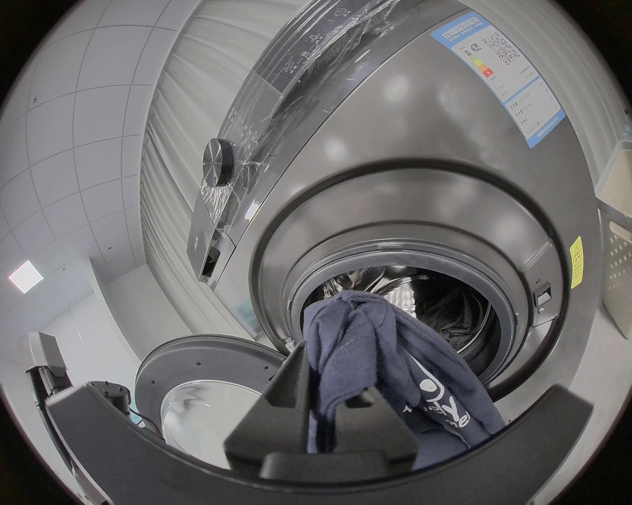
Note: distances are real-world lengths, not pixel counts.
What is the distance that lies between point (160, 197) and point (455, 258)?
2.265 metres

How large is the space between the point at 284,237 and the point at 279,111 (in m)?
0.131

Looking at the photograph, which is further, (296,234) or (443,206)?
(296,234)

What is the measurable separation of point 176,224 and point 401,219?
191.2 cm

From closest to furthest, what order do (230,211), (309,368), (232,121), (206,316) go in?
(309,368) < (232,121) < (230,211) < (206,316)

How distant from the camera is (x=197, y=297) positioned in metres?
1.824

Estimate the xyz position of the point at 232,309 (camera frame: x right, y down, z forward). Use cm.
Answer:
(-18.3, 12.9, 34.7)

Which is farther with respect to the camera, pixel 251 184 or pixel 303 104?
pixel 251 184

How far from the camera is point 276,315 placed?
286 millimetres

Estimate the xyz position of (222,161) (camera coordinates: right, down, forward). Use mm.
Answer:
(-103, -101, 163)

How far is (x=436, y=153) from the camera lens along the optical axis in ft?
0.314

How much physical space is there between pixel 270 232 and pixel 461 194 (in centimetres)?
19.3

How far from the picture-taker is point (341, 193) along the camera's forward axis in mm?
146

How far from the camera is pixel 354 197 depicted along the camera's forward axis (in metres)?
0.144

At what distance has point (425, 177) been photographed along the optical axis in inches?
4.31

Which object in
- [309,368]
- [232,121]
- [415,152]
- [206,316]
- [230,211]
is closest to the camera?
[309,368]

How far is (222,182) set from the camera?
0.178 meters

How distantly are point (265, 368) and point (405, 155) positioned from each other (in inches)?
14.51

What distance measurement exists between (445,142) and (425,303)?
17.30 inches

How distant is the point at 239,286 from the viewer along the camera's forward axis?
11.16 inches

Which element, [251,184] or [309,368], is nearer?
[309,368]

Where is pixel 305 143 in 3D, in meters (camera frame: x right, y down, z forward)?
(-0.008, -0.092, 0.132)

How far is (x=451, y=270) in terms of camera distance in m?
0.124
